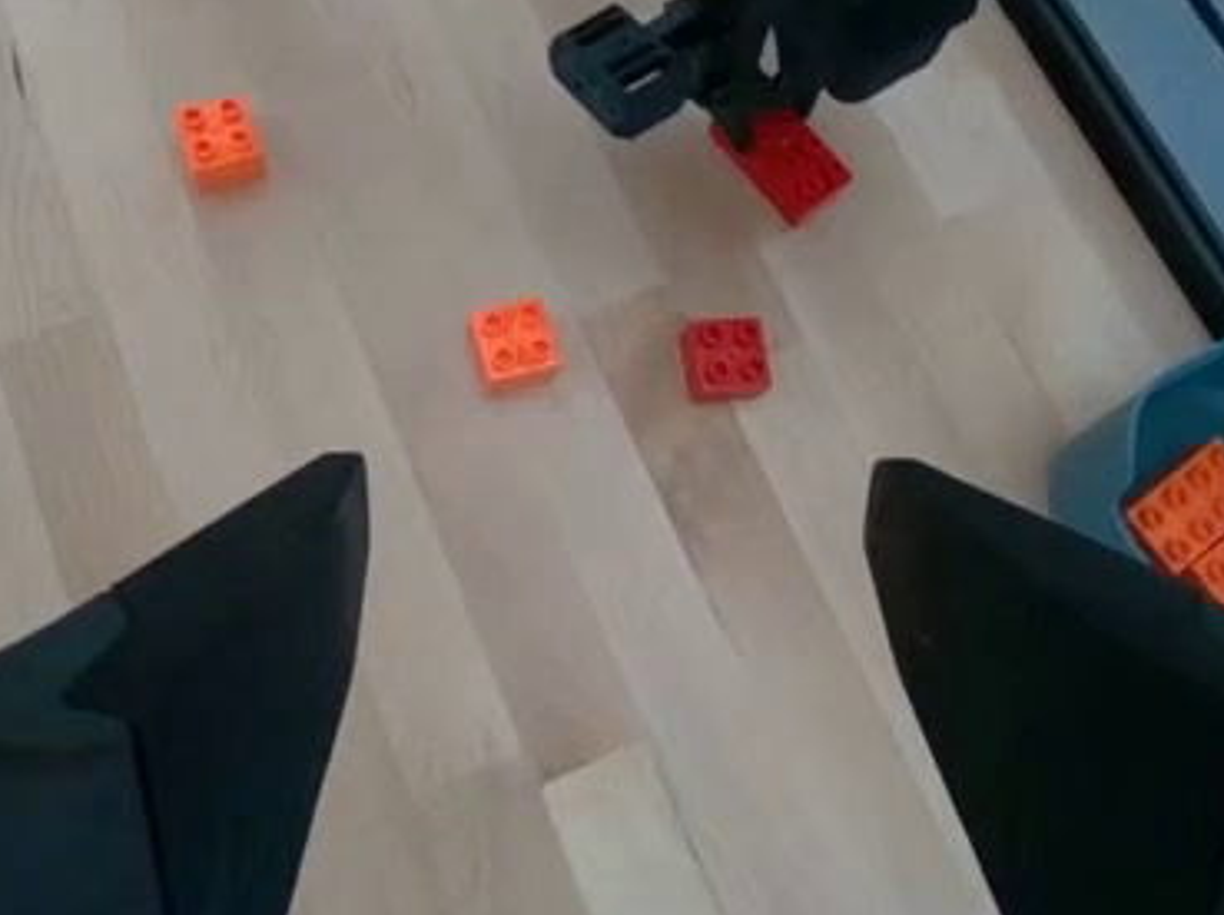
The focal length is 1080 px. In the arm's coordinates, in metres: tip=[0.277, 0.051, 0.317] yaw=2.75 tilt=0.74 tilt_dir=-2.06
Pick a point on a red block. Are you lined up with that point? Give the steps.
Red block: at (721, 339)
Going straight down, the gripper lands at: (460, 706)
Gap right in the image ≈ 0.107 m
Gap up in the image ≈ 0.151 m
Image right, in the arm's axes = (cos(yaw), sin(yaw)) = (cos(2.75), sin(2.75)) = (-0.924, 0.382)
Image up, in the arm's axes = (-sin(yaw), cos(yaw)) = (-0.382, -0.924)
Move = gap right × image right + gap up × image up = 0.107 × (-0.924, 0.382) + 0.151 × (-0.382, -0.924) = (-0.157, -0.099) m
Target = tip + move = (0.277, 0.051) + (-0.157, -0.099) = (0.120, -0.048) m
Length of the move = √((-0.157)² + (-0.099)²) = 0.186 m
Lined up (within 0.02 m)? 0.186 ≥ 0.02, so no
